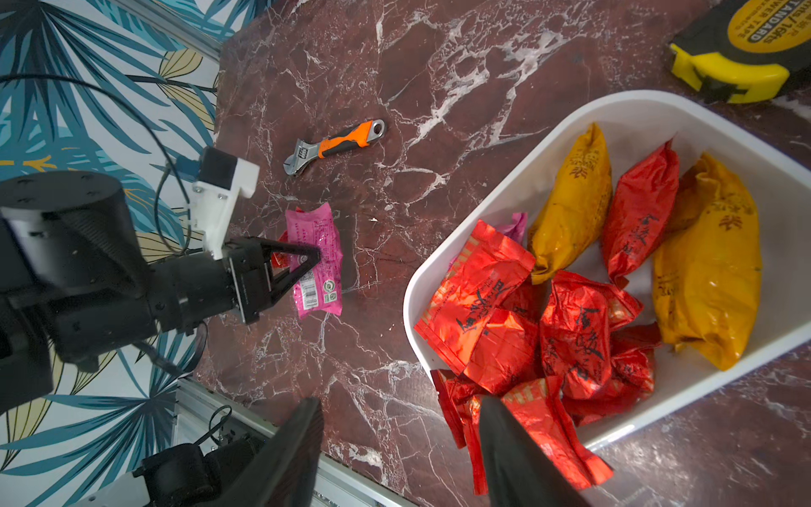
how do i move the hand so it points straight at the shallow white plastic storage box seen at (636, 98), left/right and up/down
Right 15.0 cm, then up 8.7 cm.
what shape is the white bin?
It's a rectangular open-top bin with rounded corners.
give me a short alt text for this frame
Robot arms sorting foil packets on a marbled table
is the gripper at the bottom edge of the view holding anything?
Nothing clearly, its fingers look open
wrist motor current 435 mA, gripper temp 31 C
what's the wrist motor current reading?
The wrist motor current is 435 mA.
